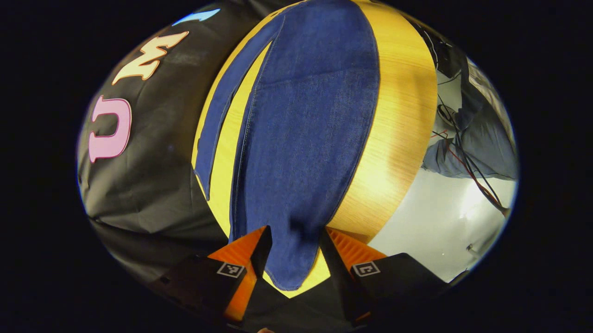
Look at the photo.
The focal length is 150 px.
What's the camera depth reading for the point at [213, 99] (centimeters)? 41.0
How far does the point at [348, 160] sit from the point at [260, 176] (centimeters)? 13.2
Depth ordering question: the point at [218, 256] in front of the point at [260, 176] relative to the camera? yep
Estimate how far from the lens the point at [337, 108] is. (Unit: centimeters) 13.1
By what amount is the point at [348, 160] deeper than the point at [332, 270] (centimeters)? 4.5
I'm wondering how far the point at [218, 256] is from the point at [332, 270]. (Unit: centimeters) 8.2
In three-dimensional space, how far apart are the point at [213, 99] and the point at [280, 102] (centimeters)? 39.1
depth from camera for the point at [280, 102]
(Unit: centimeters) 18.5
